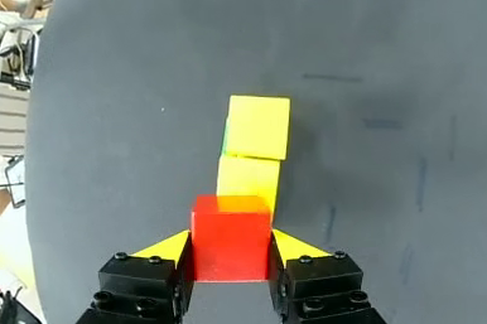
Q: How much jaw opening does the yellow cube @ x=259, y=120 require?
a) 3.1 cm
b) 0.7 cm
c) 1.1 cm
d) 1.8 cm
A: a) 3.1 cm
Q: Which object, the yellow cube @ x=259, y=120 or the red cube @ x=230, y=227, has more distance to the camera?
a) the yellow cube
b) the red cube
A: a) the yellow cube
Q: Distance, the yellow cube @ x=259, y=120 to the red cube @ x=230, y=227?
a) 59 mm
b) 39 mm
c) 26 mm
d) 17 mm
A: a) 59 mm
